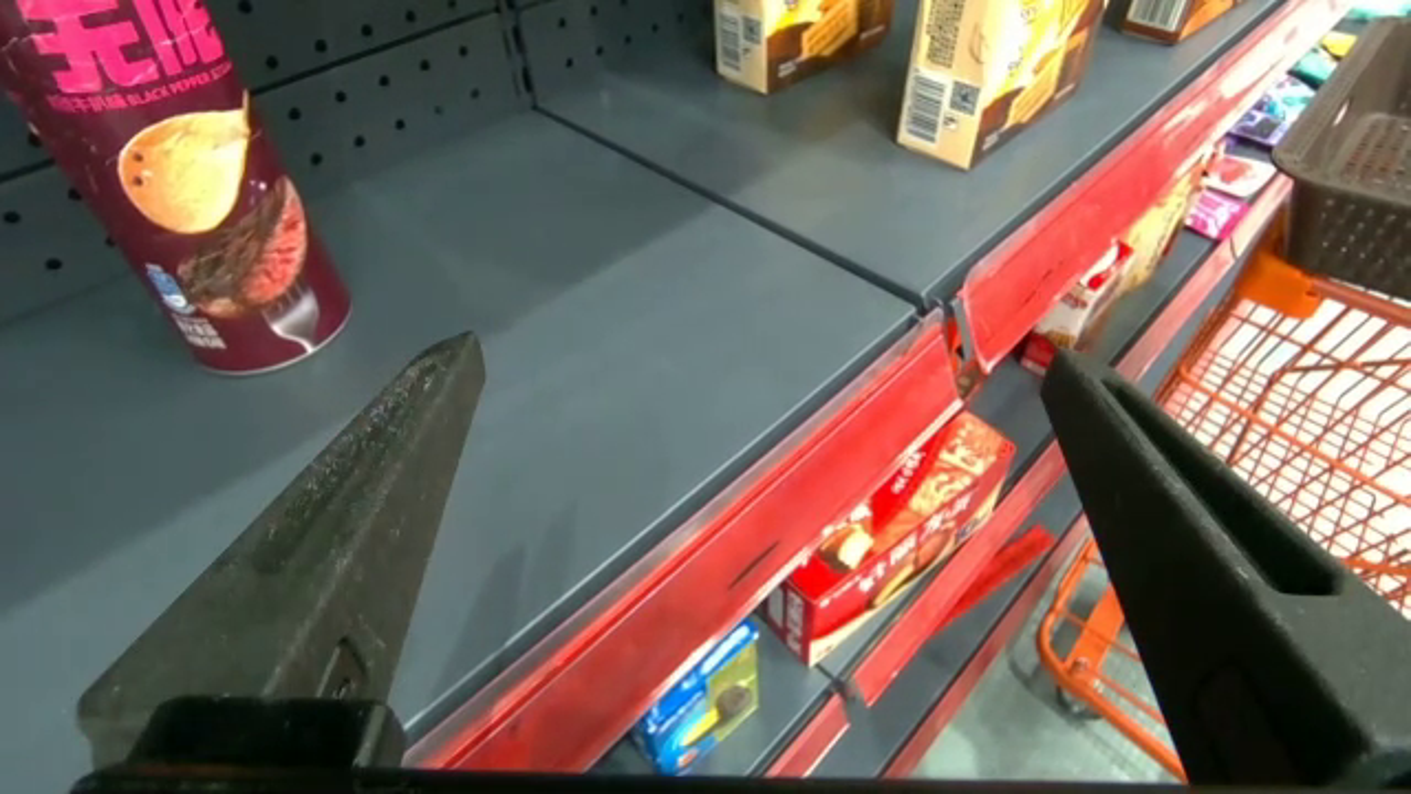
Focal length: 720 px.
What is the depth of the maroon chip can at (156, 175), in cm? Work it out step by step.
Real size ≈ 5.8 cm
Opposite edges: (91, 209), (258, 125)
Size in pixels = √((258 − 91)² + (209 − 125)²) = 187 px
Depth = focal length × real size ÷ size in pixels = 720 × 5.8 ÷ 187 = 22.3 cm
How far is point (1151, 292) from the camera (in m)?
0.761
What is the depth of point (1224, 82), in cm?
43.5
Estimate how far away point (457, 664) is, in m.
0.199
